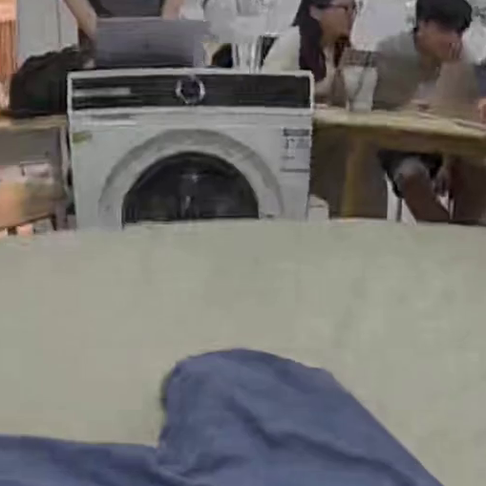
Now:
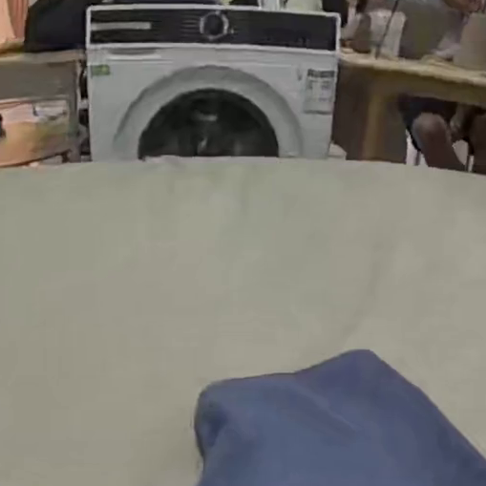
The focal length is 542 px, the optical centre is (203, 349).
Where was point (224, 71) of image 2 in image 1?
[202, 133]
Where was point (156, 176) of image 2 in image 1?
[135, 241]
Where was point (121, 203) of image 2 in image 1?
[103, 268]
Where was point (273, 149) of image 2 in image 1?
[252, 209]
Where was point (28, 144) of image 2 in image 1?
[16, 207]
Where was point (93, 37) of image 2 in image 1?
[74, 104]
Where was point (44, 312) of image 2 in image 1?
[25, 386]
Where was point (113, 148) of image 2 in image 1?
[98, 210]
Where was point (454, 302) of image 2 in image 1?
[419, 360]
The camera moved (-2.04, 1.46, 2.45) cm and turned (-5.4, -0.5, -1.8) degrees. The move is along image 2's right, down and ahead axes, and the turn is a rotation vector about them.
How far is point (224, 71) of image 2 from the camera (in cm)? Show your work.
Match in image 1: (202, 133)
Lens distortion: too large to triangulate
Depth ≈ 114.2 cm
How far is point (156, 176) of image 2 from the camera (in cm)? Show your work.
Match in image 1: (135, 241)
Lens distortion: too large to triangulate
Depth ≈ 79.0 cm
